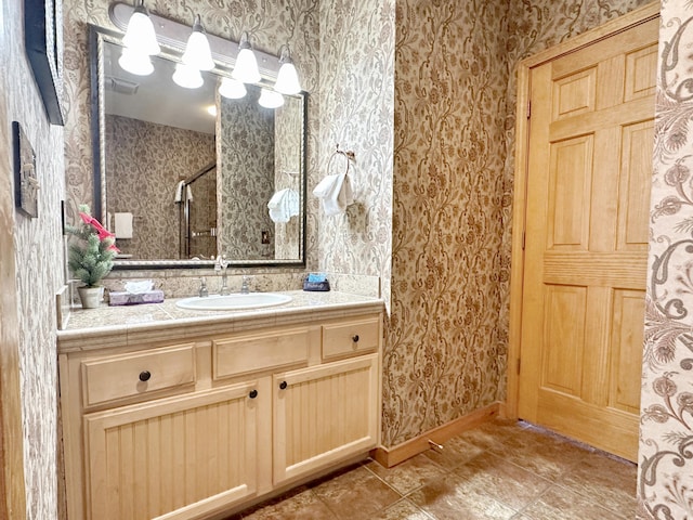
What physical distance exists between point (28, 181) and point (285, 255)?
1630 millimetres

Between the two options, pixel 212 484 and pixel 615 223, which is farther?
pixel 615 223

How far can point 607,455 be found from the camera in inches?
75.0

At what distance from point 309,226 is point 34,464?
1785 millimetres

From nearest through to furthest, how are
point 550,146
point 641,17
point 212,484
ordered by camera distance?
point 212,484, point 641,17, point 550,146

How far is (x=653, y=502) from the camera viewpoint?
71 centimetres

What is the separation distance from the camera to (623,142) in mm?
1825

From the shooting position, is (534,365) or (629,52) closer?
(629,52)

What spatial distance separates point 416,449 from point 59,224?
1.86 metres

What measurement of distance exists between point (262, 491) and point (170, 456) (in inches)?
16.5

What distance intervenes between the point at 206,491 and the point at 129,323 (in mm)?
682

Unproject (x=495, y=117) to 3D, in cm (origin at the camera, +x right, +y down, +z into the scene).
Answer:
(91, -87, 226)

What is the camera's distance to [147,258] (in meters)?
1.75

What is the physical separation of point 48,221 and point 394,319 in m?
1.41

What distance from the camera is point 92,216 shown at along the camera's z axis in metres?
1.62

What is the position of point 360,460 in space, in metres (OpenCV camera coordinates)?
(0.07, 1.01, 1.86)

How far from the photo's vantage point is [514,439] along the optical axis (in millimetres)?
2090

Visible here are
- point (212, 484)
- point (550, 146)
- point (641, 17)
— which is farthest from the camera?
point (550, 146)

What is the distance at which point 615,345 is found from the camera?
188 centimetres

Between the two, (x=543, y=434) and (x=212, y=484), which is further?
(x=543, y=434)

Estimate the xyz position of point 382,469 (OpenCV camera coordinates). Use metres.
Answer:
(0.18, 1.03, 1.81)

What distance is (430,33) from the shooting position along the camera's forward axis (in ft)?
6.23

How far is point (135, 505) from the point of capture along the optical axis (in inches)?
47.9
